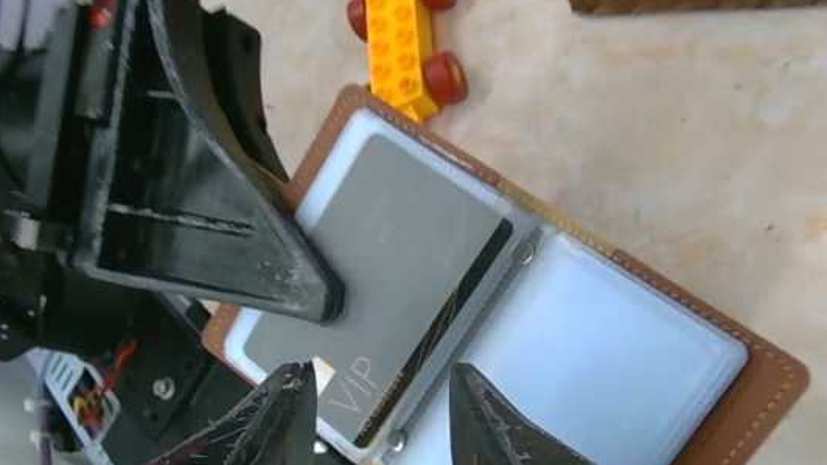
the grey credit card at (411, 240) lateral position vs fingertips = right 0.9 cm
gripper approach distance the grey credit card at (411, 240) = 6.1 cm
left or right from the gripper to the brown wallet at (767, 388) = right
